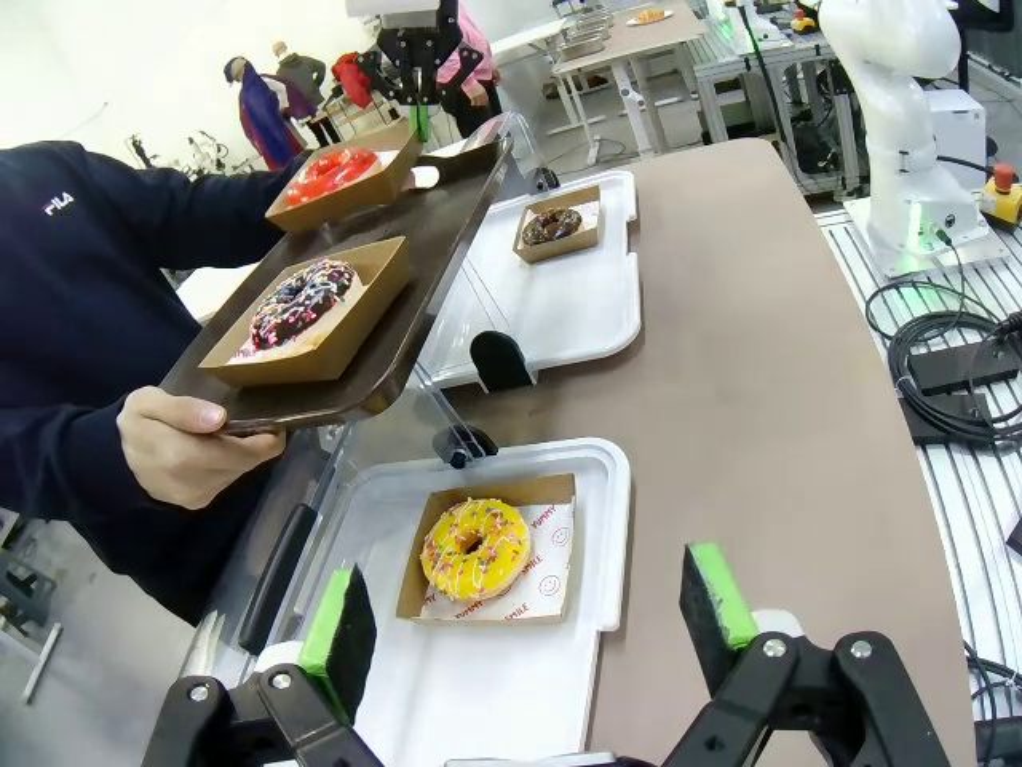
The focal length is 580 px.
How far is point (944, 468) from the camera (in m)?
0.499
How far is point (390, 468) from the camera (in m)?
0.589
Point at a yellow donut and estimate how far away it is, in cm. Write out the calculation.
Position in the image: (473, 558)
Edge pixels: (447, 593), (507, 503)
Size in the image = √((507 − 447)² + (593 − 503)²) = 108 px
Physical size ≈ 9.1 cm
Distance = focal length × physical size / size in the image = 580 × 9.1 / 108 = 48.9 cm
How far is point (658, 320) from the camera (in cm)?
63.0
